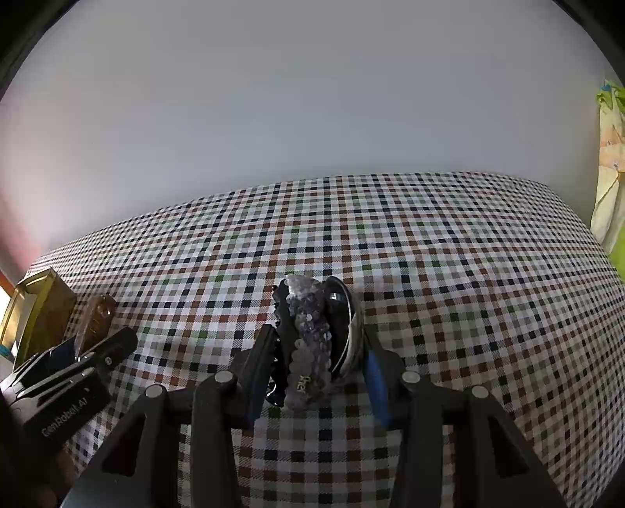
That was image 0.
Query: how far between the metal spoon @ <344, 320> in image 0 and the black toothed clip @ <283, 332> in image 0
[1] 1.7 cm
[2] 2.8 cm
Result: [2] 2.8 cm
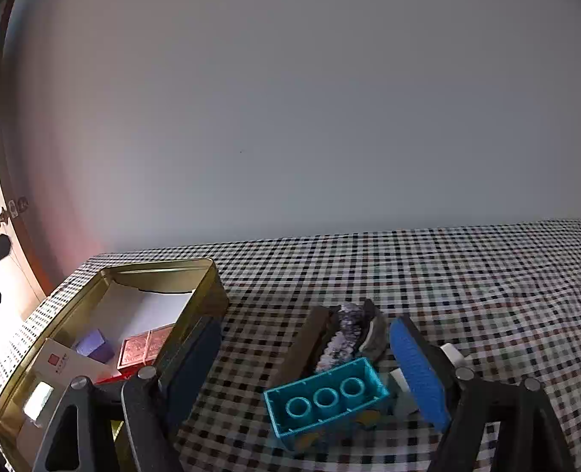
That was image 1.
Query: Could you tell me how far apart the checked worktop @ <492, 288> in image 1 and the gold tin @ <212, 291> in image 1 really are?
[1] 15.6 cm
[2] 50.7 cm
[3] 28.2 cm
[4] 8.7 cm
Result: [3] 28.2 cm
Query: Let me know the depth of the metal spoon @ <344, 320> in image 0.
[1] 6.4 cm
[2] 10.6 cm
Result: [2] 10.6 cm
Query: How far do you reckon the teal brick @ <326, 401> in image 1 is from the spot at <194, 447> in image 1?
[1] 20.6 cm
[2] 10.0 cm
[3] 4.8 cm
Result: [2] 10.0 cm
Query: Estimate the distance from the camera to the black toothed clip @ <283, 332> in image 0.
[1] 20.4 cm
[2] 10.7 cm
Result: [2] 10.7 cm
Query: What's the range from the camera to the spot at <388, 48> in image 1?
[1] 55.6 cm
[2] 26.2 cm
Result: [2] 26.2 cm
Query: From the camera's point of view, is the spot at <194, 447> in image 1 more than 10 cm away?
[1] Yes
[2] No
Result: [1] Yes
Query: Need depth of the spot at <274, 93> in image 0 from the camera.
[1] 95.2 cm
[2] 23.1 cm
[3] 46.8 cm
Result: [2] 23.1 cm
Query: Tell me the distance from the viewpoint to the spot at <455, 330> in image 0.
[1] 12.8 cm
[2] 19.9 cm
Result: [1] 12.8 cm
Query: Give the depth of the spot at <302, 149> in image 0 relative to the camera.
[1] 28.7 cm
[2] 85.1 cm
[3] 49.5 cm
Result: [1] 28.7 cm
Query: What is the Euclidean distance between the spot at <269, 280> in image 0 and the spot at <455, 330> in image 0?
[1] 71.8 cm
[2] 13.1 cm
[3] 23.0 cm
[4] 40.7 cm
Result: [2] 13.1 cm
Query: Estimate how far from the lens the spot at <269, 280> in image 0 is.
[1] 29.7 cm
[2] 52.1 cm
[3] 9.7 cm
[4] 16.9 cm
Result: [4] 16.9 cm
